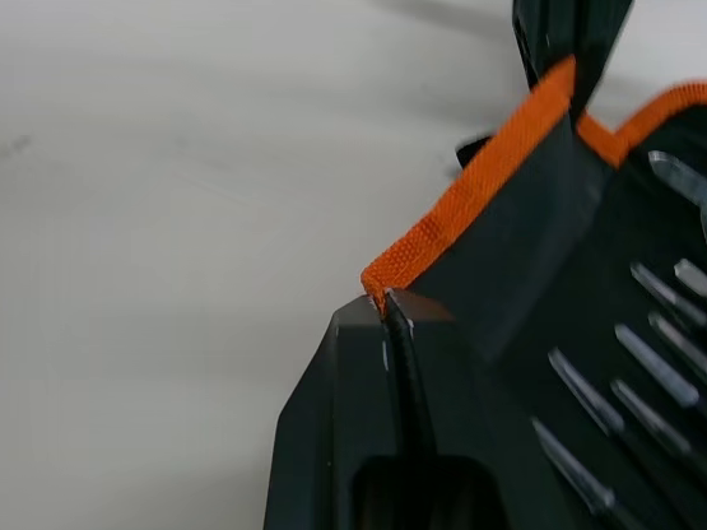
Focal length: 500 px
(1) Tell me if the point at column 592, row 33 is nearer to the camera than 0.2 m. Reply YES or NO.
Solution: YES
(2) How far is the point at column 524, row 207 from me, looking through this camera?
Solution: 14.1 cm, roughly.
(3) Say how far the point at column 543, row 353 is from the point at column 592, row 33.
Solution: Looks like 9.2 cm.
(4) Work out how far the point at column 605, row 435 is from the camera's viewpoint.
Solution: It's roughly 12.6 cm from the lens.
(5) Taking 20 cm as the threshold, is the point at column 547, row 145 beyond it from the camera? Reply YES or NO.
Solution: NO
